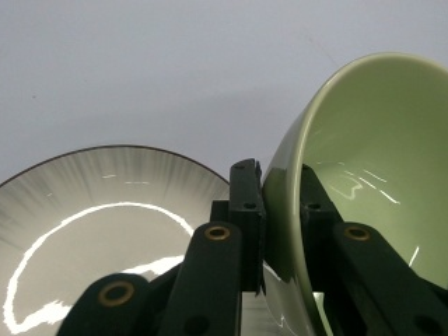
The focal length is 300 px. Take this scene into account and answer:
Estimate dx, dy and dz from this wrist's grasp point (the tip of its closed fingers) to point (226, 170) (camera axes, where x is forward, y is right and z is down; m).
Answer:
(0.118, -0.014, -0.005)

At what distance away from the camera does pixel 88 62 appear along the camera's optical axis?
25.5 centimetres

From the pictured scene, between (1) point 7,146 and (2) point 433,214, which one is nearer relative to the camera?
(2) point 433,214

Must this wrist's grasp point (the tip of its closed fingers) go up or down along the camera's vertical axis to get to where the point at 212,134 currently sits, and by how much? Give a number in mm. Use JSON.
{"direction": "up", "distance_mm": 33}

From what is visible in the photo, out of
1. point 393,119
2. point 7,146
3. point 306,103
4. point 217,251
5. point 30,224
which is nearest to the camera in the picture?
point 217,251

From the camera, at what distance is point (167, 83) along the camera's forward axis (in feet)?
0.85

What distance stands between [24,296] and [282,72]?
0.861 feet

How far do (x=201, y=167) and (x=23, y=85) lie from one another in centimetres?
15.4

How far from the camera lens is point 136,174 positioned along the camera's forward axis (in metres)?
0.20

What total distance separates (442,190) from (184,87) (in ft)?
0.66

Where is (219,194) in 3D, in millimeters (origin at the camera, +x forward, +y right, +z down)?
(198, -3, 17)

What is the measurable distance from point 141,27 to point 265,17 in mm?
132

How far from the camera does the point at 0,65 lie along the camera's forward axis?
0.24 m

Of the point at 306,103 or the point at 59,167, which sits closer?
the point at 59,167

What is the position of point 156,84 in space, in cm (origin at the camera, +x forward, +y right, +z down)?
(25.6, -5.7, -7.0)

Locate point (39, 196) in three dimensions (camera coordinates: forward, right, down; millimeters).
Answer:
(181, -108, 17)

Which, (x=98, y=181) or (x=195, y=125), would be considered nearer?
(x=98, y=181)

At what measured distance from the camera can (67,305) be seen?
172 mm

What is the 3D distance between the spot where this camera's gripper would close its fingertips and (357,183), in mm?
61

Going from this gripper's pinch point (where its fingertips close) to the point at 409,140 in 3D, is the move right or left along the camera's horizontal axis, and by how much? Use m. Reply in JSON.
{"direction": "right", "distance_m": 0.062}

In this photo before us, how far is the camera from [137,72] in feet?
0.85

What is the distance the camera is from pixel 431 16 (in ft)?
1.30

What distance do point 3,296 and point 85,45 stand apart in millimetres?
198

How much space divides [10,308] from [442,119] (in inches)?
8.72

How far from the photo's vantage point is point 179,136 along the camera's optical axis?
9.33 inches

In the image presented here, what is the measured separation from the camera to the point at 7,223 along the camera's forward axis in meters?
0.17

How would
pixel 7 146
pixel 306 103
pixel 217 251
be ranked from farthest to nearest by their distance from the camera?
pixel 306 103
pixel 7 146
pixel 217 251
